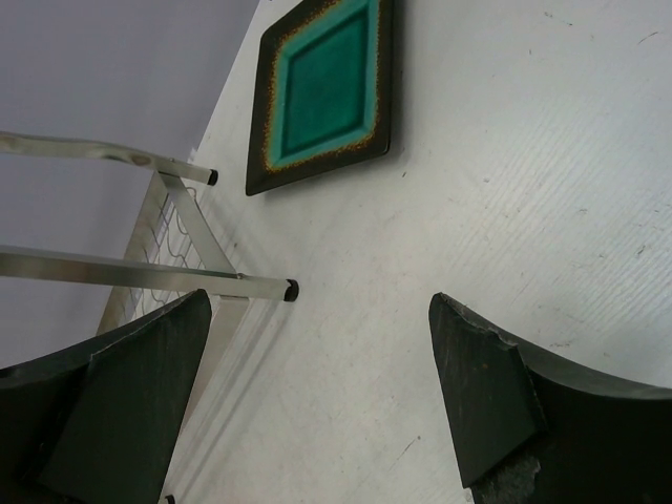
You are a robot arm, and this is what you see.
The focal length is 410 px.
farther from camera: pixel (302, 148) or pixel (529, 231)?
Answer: pixel (302, 148)
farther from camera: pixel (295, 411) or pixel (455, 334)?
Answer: pixel (295, 411)
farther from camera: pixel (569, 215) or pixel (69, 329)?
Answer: pixel (69, 329)
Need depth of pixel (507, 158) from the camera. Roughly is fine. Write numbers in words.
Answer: two hundred seventy-three millimetres
